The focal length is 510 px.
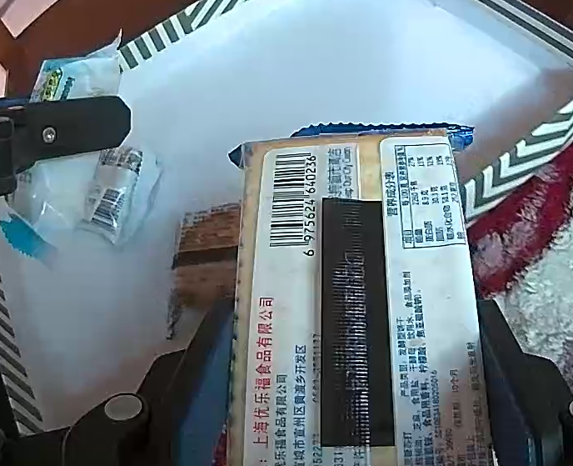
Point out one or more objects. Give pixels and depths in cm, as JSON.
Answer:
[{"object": "long biscuit pack", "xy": [359, 344], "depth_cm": 10.5}]

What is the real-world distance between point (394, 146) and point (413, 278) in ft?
0.126

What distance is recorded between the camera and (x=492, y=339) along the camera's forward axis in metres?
0.095

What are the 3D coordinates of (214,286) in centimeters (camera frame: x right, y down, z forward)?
(-3.0, 2.2, 21.3)

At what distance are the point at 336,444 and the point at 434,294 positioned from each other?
38mm

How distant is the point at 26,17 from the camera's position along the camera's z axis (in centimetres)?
136.2

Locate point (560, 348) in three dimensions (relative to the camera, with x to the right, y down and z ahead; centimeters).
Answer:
(11.1, 5.0, 18.7)

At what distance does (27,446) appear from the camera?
0.252 feet

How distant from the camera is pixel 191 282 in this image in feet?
0.717

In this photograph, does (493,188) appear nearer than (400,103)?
Yes

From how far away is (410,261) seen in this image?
11.3 centimetres

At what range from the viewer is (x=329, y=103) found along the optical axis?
27.9cm

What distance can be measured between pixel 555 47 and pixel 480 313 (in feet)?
0.648

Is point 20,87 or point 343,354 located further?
point 20,87

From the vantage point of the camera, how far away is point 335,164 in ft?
0.430

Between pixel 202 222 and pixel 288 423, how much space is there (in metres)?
0.147

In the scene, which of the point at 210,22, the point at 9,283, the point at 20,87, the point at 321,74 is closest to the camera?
the point at 9,283

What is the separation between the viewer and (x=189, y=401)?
3.31 inches
